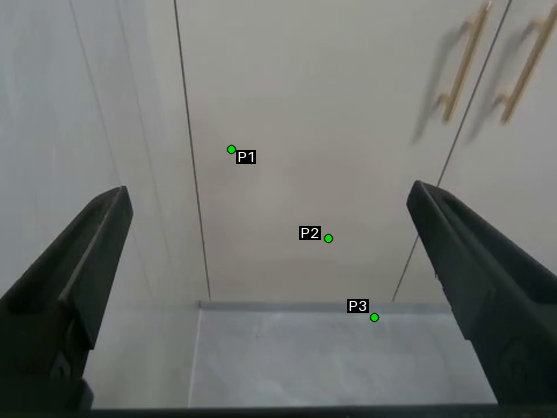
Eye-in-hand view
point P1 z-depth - 21.6 inches
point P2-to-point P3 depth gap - 8.9 inches
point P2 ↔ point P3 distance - 13.2 inches
